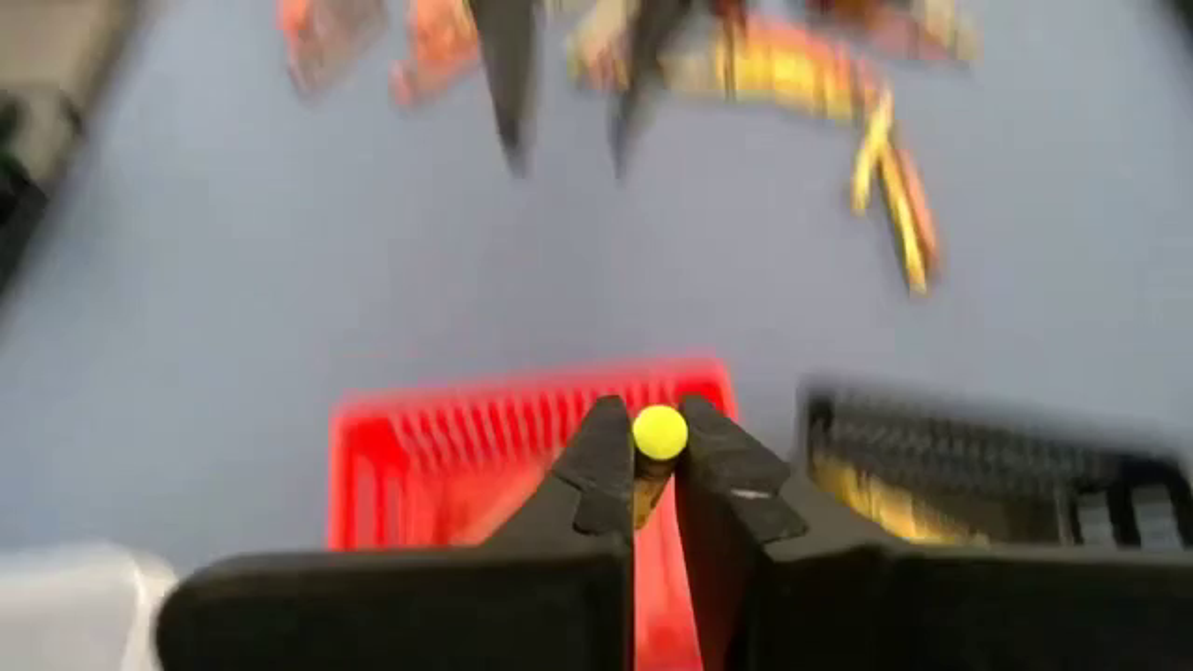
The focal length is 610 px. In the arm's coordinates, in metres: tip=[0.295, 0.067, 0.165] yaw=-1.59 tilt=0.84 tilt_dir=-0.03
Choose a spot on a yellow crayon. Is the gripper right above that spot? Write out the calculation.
Yellow crayon: pixel (657, 433)
Going straight down, the gripper lands at: (614, 559)
Offset right in the picture ≈ -0.002 m
Offset up in the picture ≈ -0.006 m (as if seen from straight overhead; perspective puts the point's pixel above the landing spot)
Picture right, in the arm's axes = (cos(yaw), sin(yaw)) = (cos(-1.59), sin(-1.59)) = (-0.019, -1.000)
Picture up, in the arm's axes = (-sin(yaw), cos(yaw)) = (1.000, -0.019)
Move = offset right × picture right + offset up × picture up = -0.002 × (-0.019, -1.000) + (-0.006) × (1.000, -0.019) = (-0.006, 0.002) m
Target = tip + move = (0.295, 0.067) + (-0.006, 0.002) = (0.289, 0.069) m
Distance to move = √((-0.006)² + 0.002²) = 0.006 m
Lined up (within 0.02 m)? 0.006 < 0.02, so yes
